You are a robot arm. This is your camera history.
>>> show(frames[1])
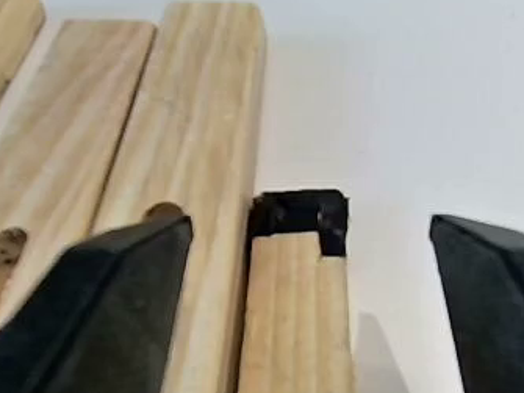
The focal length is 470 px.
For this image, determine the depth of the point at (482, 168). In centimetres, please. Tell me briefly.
The point at (482, 168) sits about 14.7 cm away.
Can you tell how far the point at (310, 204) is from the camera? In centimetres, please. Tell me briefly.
13.3 cm.
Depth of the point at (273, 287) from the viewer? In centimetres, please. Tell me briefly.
It's roughly 11.5 cm from the lens.
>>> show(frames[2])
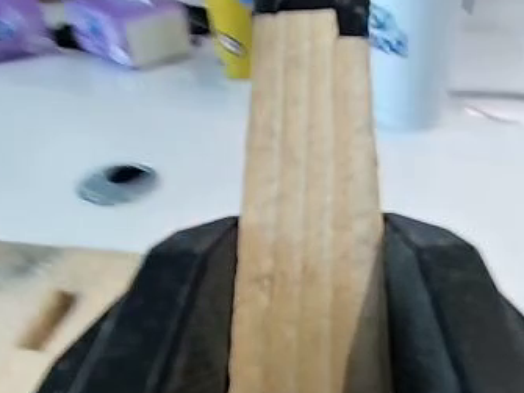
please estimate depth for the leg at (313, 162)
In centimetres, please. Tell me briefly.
Roughly 10.0 cm from the viewpoint.
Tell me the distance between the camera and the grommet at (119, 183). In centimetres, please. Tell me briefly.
Roughly 39.8 cm from the viewpoint.
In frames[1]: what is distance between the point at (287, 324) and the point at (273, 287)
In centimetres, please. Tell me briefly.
That's roughly 1.1 cm.
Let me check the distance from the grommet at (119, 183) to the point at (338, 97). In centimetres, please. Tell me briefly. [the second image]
roughly 31.8 cm
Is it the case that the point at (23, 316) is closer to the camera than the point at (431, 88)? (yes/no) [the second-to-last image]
Yes
